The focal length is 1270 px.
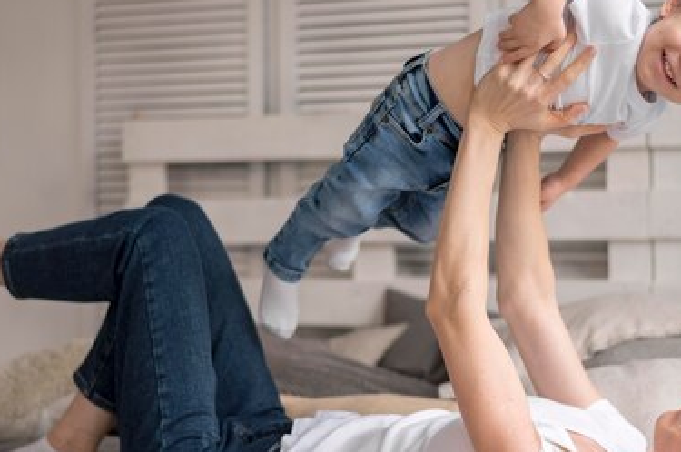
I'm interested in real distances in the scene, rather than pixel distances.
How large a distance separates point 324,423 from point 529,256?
15.1 inches

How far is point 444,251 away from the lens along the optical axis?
155 centimetres

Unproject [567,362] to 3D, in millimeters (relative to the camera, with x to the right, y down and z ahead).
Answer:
(328, 197, 1821)

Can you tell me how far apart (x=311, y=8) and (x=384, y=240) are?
0.69m

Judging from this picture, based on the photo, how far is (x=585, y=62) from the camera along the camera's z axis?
5.40 feet

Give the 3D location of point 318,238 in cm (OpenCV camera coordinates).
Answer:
(-3, 2, 200)

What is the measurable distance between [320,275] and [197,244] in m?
1.61

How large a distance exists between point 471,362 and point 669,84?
494 mm

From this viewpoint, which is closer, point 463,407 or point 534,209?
point 463,407

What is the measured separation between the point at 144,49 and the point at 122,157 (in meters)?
0.32

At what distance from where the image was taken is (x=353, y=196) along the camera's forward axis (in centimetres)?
189

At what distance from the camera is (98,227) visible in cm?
184

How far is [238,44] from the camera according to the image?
3.59 m

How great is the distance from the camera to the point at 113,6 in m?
3.73

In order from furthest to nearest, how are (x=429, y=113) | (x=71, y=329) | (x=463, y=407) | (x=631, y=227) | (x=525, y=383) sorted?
(x=71, y=329) > (x=631, y=227) > (x=525, y=383) > (x=429, y=113) > (x=463, y=407)

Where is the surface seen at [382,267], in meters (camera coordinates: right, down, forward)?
(0.11, 0.11, 3.34)

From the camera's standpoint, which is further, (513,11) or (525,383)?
(525,383)

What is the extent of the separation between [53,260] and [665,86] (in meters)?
0.90

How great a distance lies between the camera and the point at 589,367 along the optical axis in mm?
2426

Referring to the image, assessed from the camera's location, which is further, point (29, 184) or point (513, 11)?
point (29, 184)

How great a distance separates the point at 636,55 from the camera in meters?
1.69

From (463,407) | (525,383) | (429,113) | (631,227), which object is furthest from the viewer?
(631,227)

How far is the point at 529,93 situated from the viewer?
63.4 inches
